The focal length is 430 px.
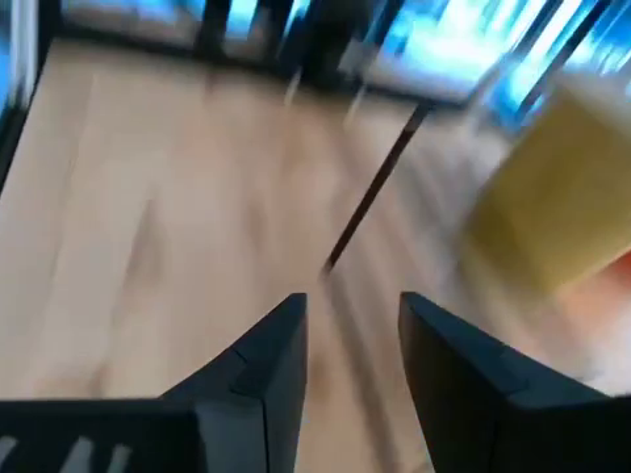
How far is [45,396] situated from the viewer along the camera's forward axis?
0.908ft

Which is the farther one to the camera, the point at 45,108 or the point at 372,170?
the point at 372,170

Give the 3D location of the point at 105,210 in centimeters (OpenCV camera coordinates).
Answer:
(-19.5, -2.4, 39.4)

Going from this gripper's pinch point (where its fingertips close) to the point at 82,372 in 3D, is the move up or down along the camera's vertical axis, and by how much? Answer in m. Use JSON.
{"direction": "down", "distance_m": 0.076}

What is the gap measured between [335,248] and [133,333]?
201mm

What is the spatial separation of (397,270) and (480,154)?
342 mm

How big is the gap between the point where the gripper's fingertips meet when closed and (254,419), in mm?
62

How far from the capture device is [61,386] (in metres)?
0.28

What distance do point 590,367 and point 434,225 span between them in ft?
0.99

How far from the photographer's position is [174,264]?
379 millimetres

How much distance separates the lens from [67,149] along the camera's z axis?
42.8 centimetres

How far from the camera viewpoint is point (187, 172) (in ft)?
1.50

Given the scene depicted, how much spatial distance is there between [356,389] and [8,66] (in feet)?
1.71

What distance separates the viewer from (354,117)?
641 millimetres

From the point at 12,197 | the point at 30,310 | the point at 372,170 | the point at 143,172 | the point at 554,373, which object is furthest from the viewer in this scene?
the point at 372,170

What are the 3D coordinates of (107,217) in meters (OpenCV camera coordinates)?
(-0.191, -0.018, 0.390)

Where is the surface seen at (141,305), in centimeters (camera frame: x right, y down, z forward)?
(-14.0, 5.6, 34.3)

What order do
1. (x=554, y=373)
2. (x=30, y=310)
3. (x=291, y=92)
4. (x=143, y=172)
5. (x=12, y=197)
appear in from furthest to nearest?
(x=291, y=92), (x=143, y=172), (x=12, y=197), (x=30, y=310), (x=554, y=373)

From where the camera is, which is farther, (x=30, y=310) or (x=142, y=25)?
(x=142, y=25)

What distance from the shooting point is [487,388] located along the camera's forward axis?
6.2 cm

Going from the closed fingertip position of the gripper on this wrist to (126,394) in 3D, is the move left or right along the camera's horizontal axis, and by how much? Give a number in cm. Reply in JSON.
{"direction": "left", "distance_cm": 14.2}

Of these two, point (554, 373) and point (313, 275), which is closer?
point (554, 373)

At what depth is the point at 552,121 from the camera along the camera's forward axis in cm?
27.0

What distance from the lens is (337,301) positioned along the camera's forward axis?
406 millimetres

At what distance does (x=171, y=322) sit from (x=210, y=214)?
0.13m

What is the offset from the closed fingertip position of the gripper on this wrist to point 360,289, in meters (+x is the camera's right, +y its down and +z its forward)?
(0.034, 0.034, 0.316)

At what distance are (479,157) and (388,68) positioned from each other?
0.21m
